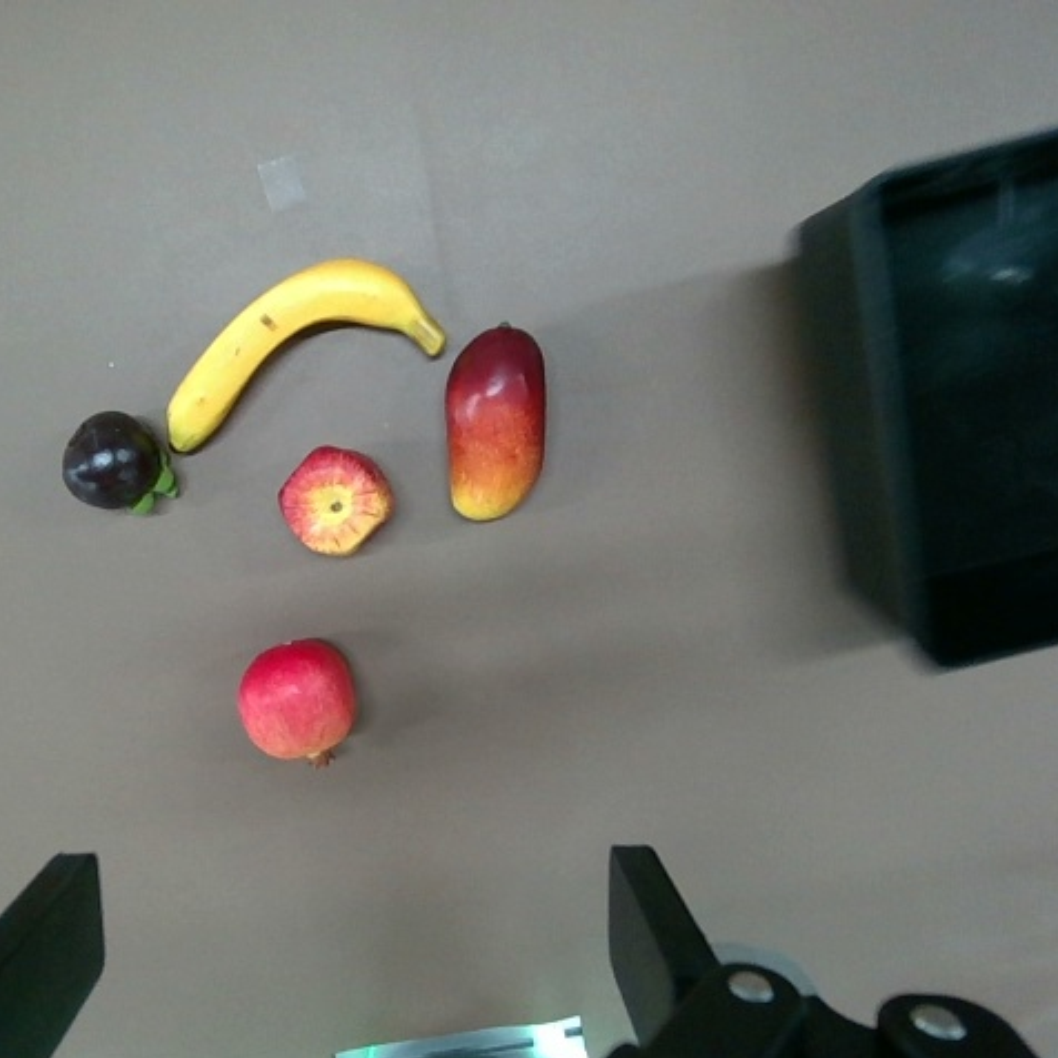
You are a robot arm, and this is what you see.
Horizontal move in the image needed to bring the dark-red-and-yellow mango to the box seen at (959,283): right.
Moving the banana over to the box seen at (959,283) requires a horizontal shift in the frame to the right.
